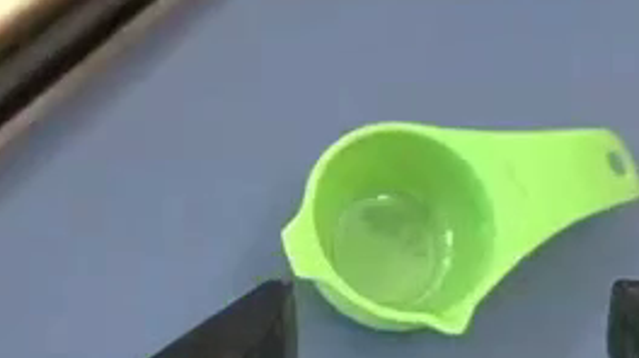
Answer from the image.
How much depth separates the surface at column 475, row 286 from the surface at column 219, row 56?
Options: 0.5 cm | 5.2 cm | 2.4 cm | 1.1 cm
5.2 cm
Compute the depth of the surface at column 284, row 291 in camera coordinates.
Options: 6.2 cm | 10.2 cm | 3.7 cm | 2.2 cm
10.2 cm
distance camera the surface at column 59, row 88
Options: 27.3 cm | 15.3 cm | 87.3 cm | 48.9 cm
27.3 cm
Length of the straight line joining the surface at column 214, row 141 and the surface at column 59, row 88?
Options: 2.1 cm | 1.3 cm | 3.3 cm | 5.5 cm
5.5 cm
